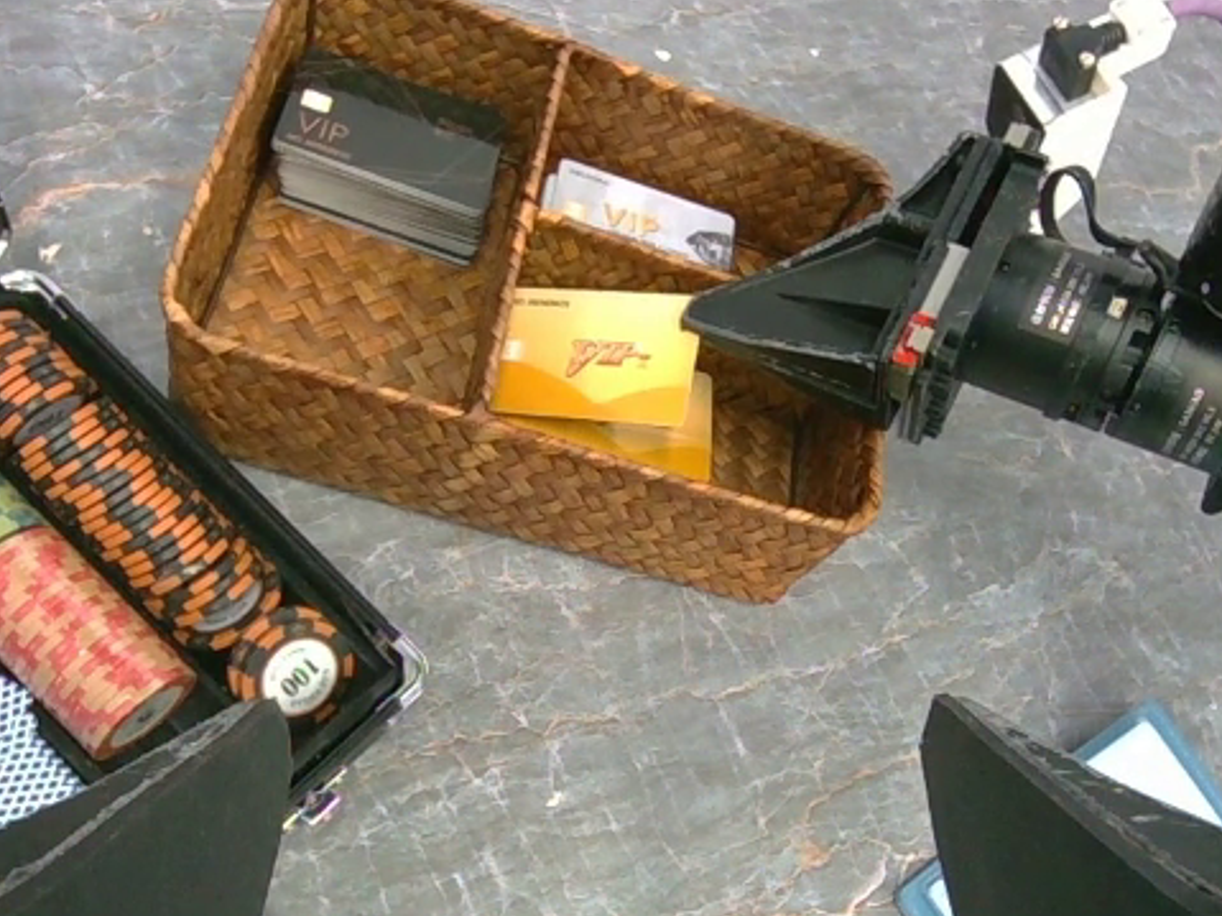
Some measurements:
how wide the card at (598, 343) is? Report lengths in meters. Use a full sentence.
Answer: The width across the card at (598, 343) works out to 0.048 m.
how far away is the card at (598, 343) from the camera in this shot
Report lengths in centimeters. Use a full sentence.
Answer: The card at (598, 343) lies at roughly 42.4 cm from the camera.
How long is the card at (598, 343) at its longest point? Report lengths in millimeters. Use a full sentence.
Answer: Physically, the card at (598, 343) is about 71 mm in length.
